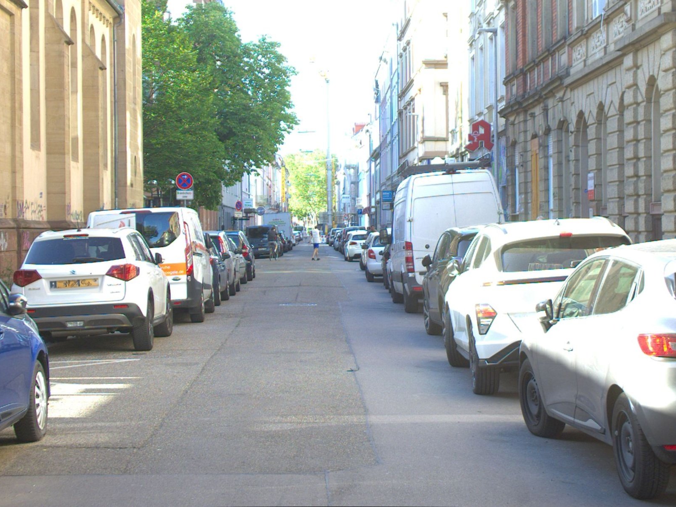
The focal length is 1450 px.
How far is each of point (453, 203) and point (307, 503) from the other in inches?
743

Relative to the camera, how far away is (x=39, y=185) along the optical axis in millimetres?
34592

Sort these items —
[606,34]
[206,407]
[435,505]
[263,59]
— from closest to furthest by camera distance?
[435,505]
[206,407]
[606,34]
[263,59]

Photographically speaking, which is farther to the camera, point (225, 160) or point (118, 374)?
point (225, 160)

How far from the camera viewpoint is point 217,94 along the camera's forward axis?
58056 mm

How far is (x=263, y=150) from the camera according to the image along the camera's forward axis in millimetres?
66198

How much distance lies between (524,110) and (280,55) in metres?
31.3

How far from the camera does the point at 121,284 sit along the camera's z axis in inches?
710

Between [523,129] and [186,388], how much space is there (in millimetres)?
27365

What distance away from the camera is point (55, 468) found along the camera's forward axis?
928cm

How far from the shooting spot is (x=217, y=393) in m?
13.4

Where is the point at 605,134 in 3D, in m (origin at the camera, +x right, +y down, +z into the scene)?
(5.39, -2.38, 29.15)

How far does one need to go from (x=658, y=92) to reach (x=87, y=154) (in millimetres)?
21782

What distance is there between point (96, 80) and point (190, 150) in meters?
16.9

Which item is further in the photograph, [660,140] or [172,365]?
[660,140]

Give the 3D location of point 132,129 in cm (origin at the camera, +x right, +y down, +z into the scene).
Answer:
(-704, -419, 4944)

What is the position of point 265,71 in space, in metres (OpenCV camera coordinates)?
(-3.53, -8.79, 70.36)

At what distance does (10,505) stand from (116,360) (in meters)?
9.09

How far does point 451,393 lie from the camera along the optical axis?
13801 mm

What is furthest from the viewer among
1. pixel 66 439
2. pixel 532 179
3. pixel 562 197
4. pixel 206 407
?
pixel 532 179

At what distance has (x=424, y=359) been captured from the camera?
1725cm

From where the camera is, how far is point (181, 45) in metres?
55.7

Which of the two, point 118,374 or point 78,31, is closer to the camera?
point 118,374
